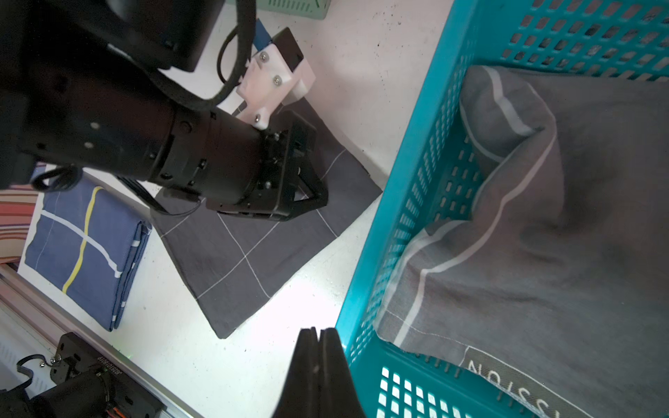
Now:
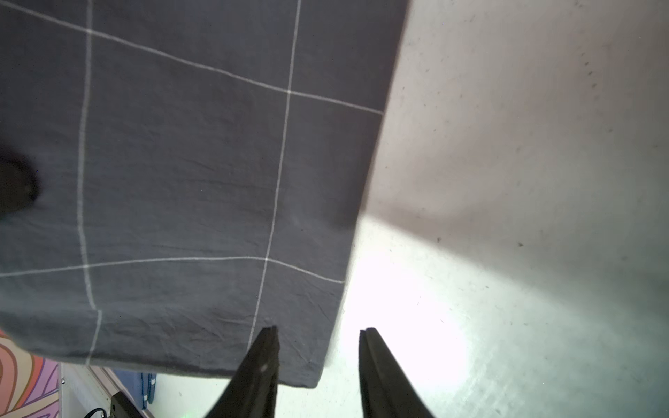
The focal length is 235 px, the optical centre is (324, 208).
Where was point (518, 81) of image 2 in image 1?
[363, 81]
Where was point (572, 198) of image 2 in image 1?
[383, 128]
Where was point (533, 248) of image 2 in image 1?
[371, 151]
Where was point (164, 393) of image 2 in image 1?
[129, 309]
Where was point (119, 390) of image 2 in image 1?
[69, 331]
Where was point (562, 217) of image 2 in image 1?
[380, 136]
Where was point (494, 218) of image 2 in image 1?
[356, 139]
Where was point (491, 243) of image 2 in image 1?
[355, 151]
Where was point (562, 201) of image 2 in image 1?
[380, 130]
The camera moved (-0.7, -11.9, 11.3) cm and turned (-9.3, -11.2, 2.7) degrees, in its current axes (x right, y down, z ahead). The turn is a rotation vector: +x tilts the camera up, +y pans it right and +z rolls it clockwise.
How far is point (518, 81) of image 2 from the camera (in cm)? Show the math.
Match in image 1: (363, 81)
Lens distortion: small, but non-square pixels can throw off triangulation
Depth: about 11.0 cm
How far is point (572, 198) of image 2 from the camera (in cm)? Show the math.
Match in image 1: (383, 128)
Lens distortion: small
Corrected for the turn = (383, 128) rotated by (9.3, 11.2, -2.7) degrees = (437, 70)
Parallax in x = 437 - 572 = -135 px
Pixels from centre = 437 - 324 = 113 px
Depth = (focal length * move right - pixels from centre * move ahead) / parallax = (235 * (-0.7) - 113 * 11.3) / (-135) = (-164.5 - 1276.9) / (-135) = -1441.4 / (-135) = 10.7 cm
